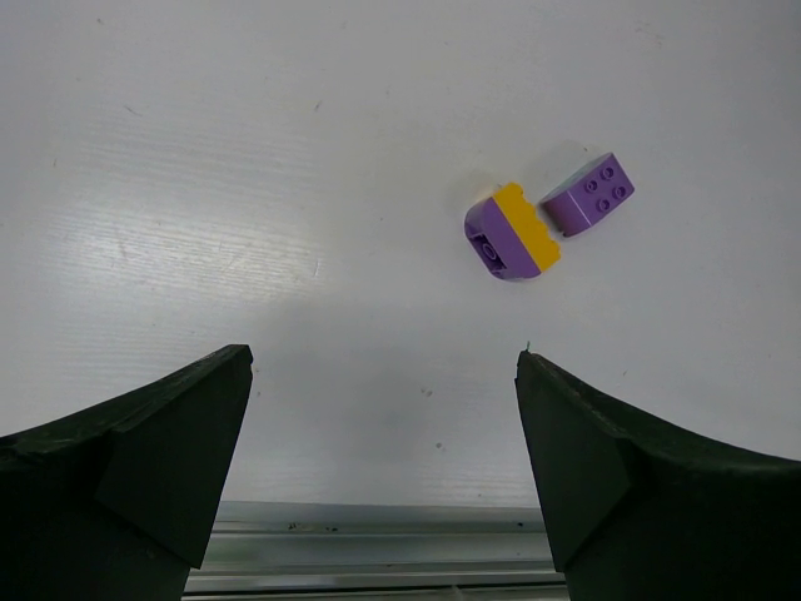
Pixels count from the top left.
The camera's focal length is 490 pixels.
the purple lego located at (598,187) left/right of gripper ... Right.
the purple lego located at (598,187) depth along approach from the jaw tips ... 19.7 centimetres.
